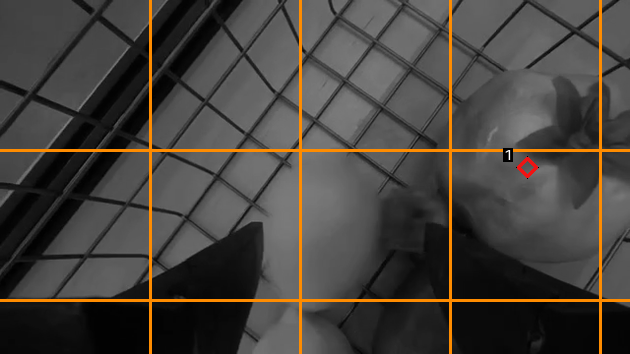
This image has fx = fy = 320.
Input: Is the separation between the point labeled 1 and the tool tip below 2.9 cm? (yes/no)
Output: no
